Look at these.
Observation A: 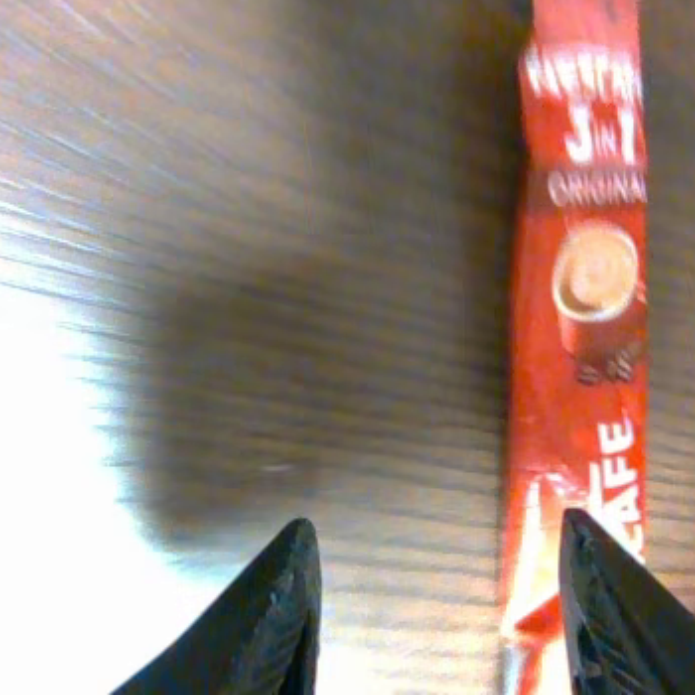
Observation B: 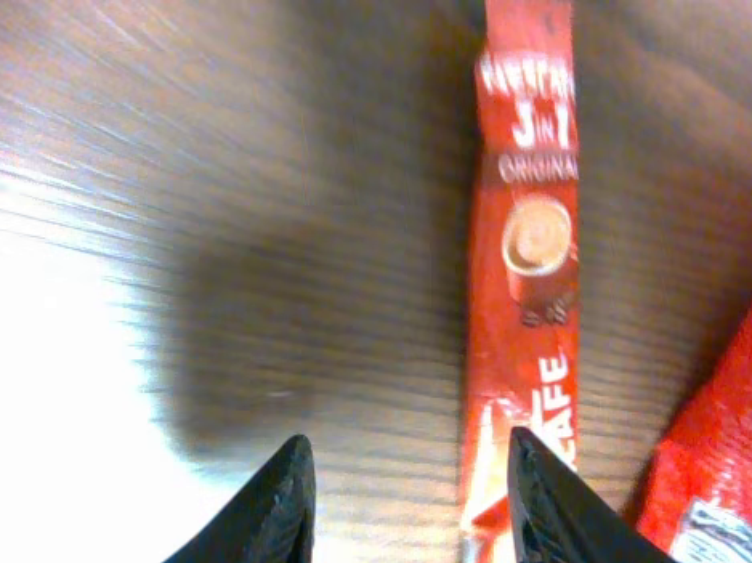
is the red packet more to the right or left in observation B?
right
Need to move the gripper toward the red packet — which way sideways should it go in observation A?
right
